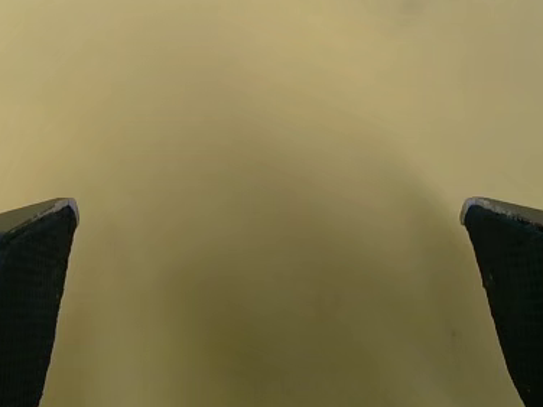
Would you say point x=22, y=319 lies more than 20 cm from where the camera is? nope
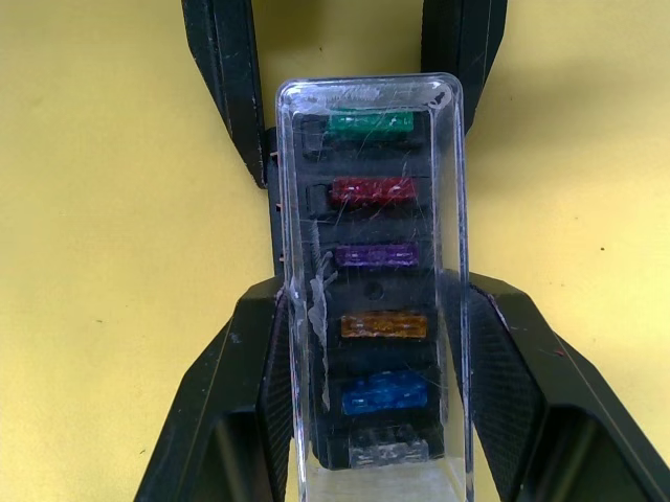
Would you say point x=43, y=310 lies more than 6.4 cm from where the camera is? yep
